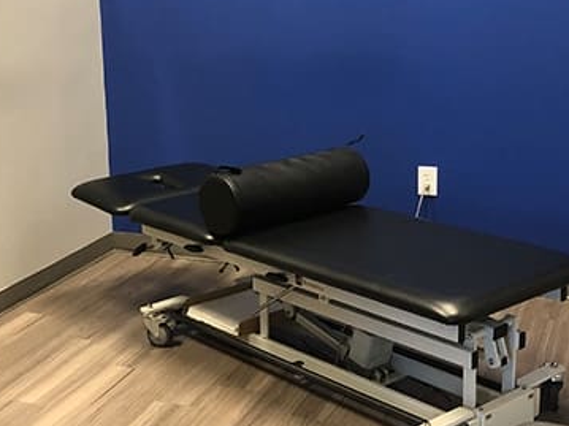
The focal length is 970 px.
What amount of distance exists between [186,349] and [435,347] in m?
1.04

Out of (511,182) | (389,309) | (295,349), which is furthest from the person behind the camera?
(511,182)

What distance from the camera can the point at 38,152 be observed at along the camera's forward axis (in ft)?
12.2

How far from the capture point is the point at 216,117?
4.03 metres

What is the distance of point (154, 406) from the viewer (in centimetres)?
288

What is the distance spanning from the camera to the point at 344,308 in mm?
2737

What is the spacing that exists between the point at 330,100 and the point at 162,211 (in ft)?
3.26

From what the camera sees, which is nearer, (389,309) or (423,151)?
(389,309)

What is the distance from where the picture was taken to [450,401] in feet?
9.35

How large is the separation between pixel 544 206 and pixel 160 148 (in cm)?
159

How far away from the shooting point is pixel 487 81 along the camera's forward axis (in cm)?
359

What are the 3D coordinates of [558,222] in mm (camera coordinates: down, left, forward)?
(33, -999, 3620)

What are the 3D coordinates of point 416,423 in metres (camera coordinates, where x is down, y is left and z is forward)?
(0.56, -0.35, 2.66)

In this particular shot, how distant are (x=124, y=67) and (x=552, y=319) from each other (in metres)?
2.00

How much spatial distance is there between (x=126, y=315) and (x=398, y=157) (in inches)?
47.2

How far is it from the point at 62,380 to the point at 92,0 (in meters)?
1.72

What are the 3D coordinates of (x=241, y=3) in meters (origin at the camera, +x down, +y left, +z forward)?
(-0.84, 0.17, 3.87)

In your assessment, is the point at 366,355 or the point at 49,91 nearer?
the point at 366,355

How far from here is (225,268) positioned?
386 centimetres

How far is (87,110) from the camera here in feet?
13.3

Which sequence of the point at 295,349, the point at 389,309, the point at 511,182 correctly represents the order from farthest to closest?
1. the point at 511,182
2. the point at 295,349
3. the point at 389,309

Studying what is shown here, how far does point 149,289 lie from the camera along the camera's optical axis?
3792 mm

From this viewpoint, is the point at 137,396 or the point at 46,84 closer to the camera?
the point at 137,396
